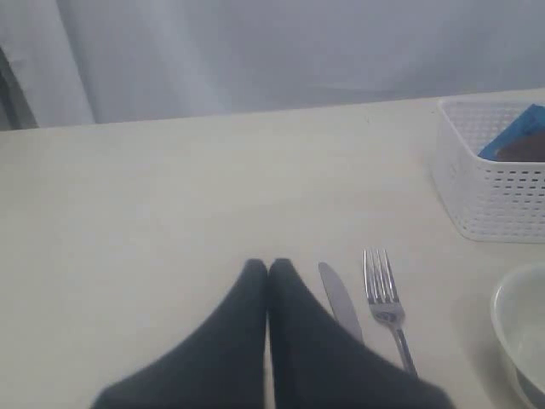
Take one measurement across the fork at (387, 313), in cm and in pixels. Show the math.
Physical size ≈ 2.5 cm
Endpoints: (375, 317), (403, 309)
Apparent size = √((403 − 375)² + (317 − 309)²) = 29 px
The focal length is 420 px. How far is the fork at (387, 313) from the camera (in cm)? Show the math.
Depth = focal length × physical size / apparent size = 420 × 2.5 / 29 = 36.2 cm
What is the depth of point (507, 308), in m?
0.315
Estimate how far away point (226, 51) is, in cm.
69.6
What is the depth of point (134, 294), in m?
0.363
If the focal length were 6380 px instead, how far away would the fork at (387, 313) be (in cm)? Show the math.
Depth = focal length × physical size / apparent size = 6380 × 2.5 / 29 = 550.0 cm
